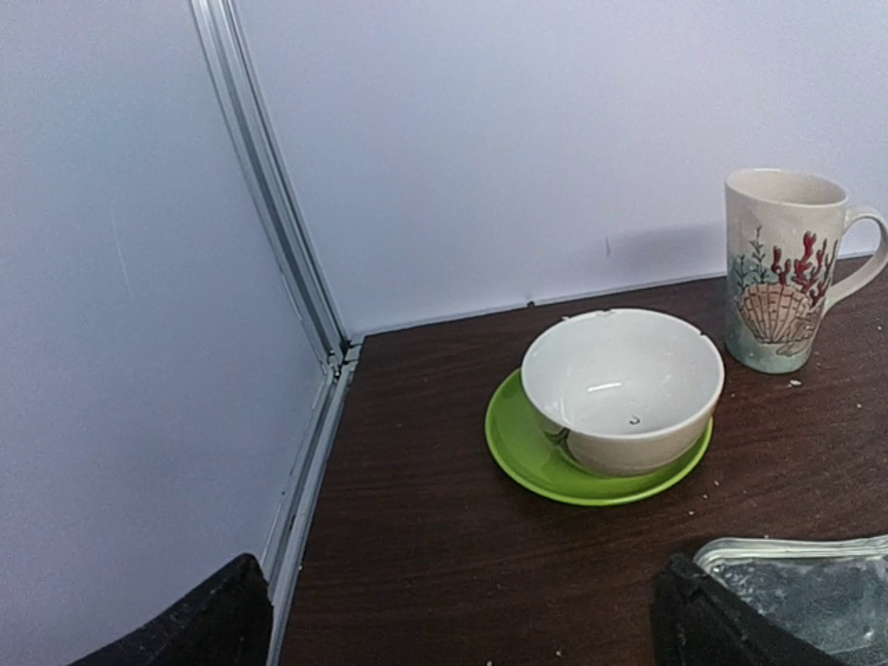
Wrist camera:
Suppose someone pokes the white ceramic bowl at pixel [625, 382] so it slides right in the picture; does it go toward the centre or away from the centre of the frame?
Away from the centre
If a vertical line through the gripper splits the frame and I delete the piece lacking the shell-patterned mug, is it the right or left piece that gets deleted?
Left
